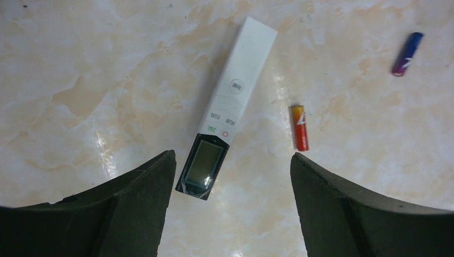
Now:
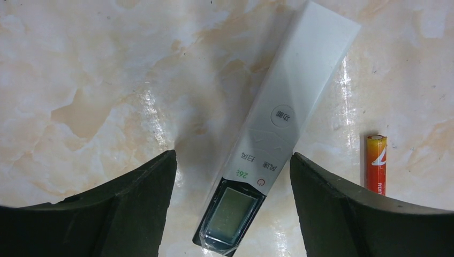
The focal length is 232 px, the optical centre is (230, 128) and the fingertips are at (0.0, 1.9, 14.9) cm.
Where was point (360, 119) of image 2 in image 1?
[286, 95]
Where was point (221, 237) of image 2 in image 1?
[198, 181]
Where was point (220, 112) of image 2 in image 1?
[192, 93]
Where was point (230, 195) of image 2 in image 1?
[203, 146]
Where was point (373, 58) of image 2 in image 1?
[289, 55]
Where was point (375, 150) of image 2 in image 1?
[297, 114]
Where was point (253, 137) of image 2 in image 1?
[218, 101]
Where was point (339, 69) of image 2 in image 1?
[269, 62]
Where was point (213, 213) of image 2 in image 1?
[191, 162]
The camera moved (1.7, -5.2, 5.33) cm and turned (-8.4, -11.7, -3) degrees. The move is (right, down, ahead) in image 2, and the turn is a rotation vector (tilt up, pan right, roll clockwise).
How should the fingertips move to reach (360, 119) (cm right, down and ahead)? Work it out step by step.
Match in image 1: (286, 95)
Lens distortion: small
Without the rotation = (286, 95) rotated by (8.4, 11.7, 3) degrees = (345, 60)
Disparity in y = 60 − 119 = -59 px
Pixels from centre = 60 − 128 = -68 px
Depth = (focal length × move down − pixels from centre × move ahead) ÷ disparity = (232 × (-5.2) − (-68) × 5.33) ÷ (-59) = (-1206.4 − (-362.44)) ÷ (-59) = -843.96 ÷ (-59) = 14.3 cm
Right of the camera = (x − centre x) × depth ÷ focal length = (360 − 230) × 14.3 ÷ 232 = 8.0 cm
Down from the camera = (y − centre y) × depth ÷ focal length = (119 − 128) × 14.3 ÷ 232 = -0.6 cm
From the fingertips = (right, down, depth) − fingertips = (8.0, -0.6, 14.3) − (0.0, 1.9, 14.9) = (8.0, -2.5, -0.6) cm
Between the fingers? no
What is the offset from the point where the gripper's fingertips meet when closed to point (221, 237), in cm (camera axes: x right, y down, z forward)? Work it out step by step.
Match in image 1: (198, 181)
Lens distortion: small
Without the rotation = (198, 181) rotated by (8.4, 11.7, 3) degrees = (244, 145)
Disparity in y = 145 − 237 = -92 px
Pixels from centre = 145 − 128 = 17 px
Depth = (focal length × move down − pixels from centre × move ahead) ÷ disparity = (232 × (-5.2) − 17 × 5.33) ÷ (-92) = (-1206.4 − 90.61) ÷ (-92) = -1297.01 ÷ (-92) = 14.1 cm
Right of the camera = (x − centre x) × depth ÷ focal length = (221 − 230) × 14.1 ÷ 232 = -0.5 cm
Down from the camera = (y − centre y) × depth ÷ focal length = (237 − 128) × 14.1 ÷ 232 = 6.6 cm
From the fingertips = (right, down, depth) − fingertips = (-0.5, 6.6, 14.1) − (0.0, 1.9, 14.9) = (-0.5, 4.7, -0.8) cm
Between the fingers? no
